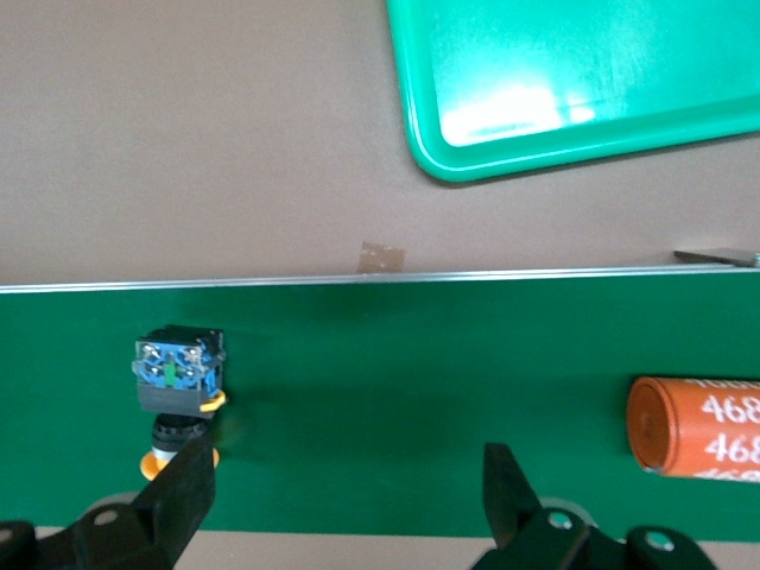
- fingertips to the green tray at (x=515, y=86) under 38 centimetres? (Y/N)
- Y
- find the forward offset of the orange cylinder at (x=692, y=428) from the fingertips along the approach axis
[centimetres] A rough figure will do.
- Along the tool axis, the orange cylinder at (x=692, y=428) sits beyond the tool tip by 4 centimetres.
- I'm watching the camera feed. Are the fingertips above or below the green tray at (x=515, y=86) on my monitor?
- The fingertips appear below the green tray at (x=515, y=86) in the shot.
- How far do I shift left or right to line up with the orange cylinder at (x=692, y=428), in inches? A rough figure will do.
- The lateral shift required before the jaws line up with the orange cylinder at (x=692, y=428) is 6 inches to the right.
